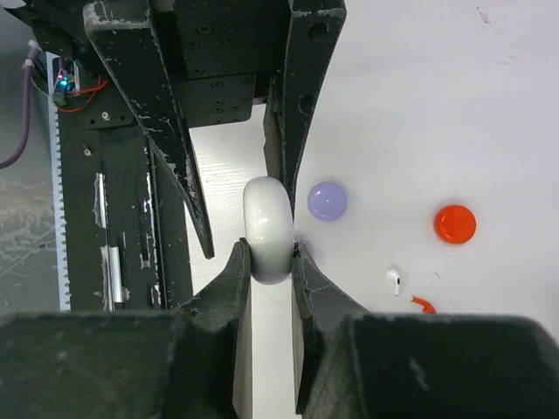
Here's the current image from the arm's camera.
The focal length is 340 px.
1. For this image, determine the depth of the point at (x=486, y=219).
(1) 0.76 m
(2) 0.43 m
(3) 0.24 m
(2) 0.43 m
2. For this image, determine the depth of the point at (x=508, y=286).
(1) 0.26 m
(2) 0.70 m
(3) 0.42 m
(3) 0.42 m
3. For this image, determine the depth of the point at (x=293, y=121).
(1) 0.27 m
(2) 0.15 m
(2) 0.15 m
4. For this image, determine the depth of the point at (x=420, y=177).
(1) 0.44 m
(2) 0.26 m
(1) 0.44 m
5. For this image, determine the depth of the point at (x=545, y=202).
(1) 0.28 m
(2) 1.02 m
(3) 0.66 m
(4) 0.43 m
(4) 0.43 m
